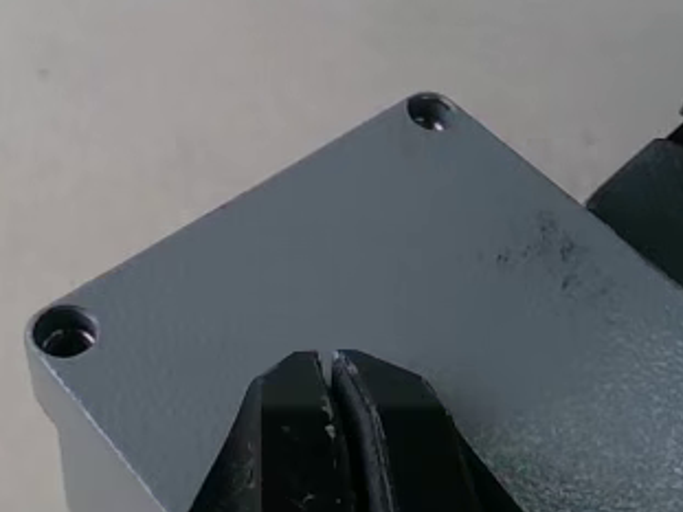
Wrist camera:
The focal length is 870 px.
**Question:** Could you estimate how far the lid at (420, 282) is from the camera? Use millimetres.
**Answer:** 127 millimeters.

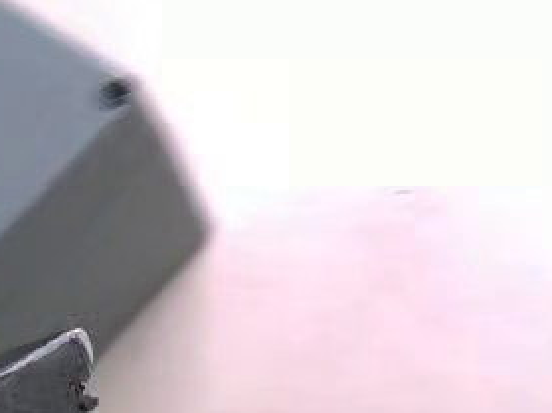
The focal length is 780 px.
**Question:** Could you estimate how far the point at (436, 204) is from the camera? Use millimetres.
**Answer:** 191 millimeters.

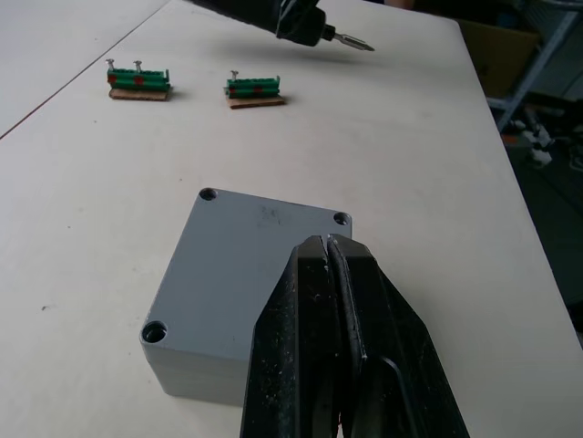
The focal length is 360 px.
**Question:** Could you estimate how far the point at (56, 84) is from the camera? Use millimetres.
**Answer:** 301 millimeters.

